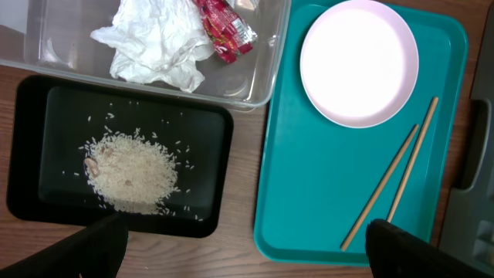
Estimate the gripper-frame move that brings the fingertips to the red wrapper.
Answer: left: 0.8 inches; up: 2.0 inches; forward: 11.7 inches
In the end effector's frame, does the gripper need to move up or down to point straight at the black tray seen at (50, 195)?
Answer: down
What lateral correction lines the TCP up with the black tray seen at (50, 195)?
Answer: left: 11.3 inches
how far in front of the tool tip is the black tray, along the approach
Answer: 8.5 inches
